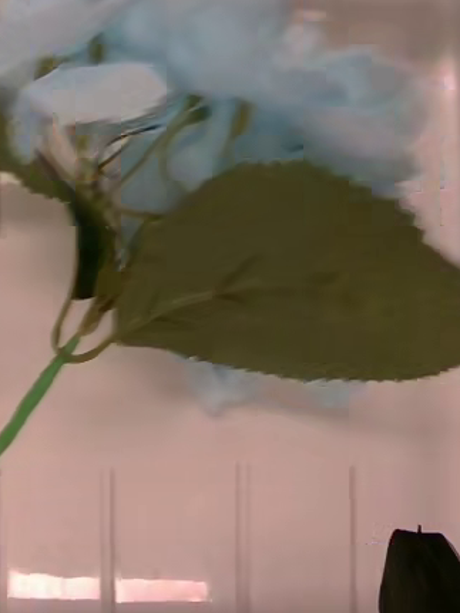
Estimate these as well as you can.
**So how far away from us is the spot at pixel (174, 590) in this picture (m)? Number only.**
0.254

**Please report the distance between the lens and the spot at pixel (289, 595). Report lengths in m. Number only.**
0.258

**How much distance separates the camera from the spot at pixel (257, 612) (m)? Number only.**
0.257

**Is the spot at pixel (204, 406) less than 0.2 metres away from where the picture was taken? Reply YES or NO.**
NO.

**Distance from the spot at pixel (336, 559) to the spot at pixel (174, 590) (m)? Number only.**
0.074

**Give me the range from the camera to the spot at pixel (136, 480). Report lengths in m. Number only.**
0.251

